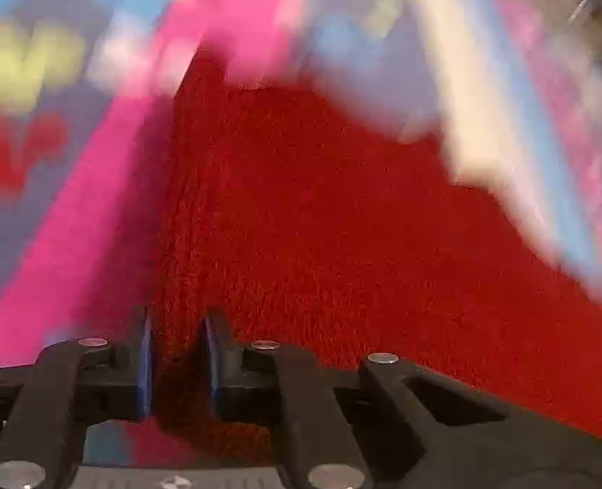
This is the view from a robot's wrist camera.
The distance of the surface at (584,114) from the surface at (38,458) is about 139.3 centimetres.
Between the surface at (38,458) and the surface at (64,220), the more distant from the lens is the surface at (64,220).
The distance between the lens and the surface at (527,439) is 7.3 centimetres.
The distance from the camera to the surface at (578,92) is 128.4 centimetres.
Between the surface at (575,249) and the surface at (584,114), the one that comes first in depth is the surface at (575,249).
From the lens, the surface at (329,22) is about 53.8 centimetres away.
